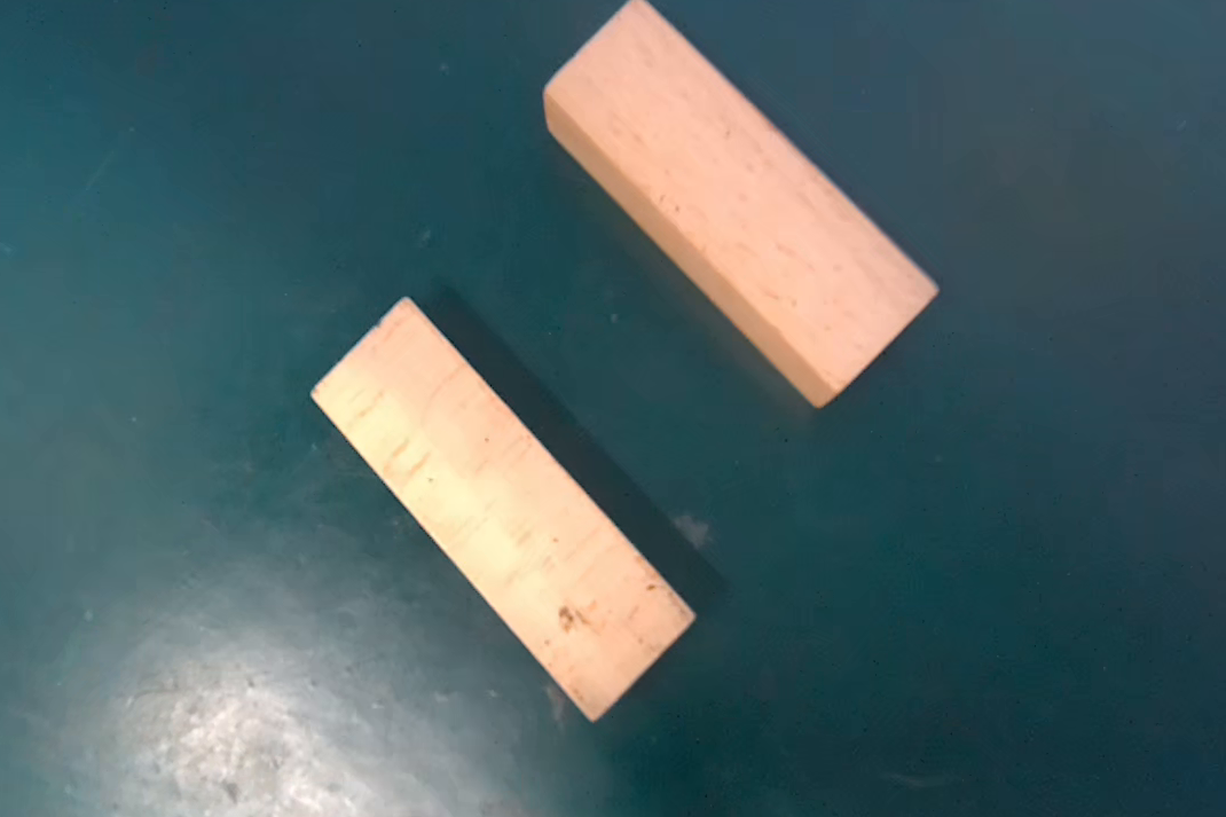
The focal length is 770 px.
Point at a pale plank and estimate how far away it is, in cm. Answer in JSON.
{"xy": [466, 469], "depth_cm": 14.0}
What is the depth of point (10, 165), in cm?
16.9
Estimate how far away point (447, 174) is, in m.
0.160
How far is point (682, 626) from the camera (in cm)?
13.5
